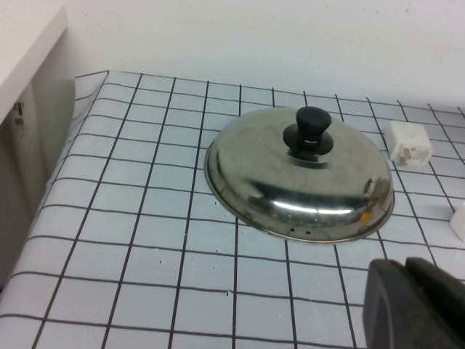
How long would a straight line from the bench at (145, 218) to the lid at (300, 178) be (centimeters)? 16.4 centimeters.
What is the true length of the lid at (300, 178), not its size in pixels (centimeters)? 21.2 centimeters.
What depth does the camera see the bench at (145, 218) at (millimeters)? 439 millimeters.
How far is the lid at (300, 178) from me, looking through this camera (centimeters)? 45.7 centimeters.
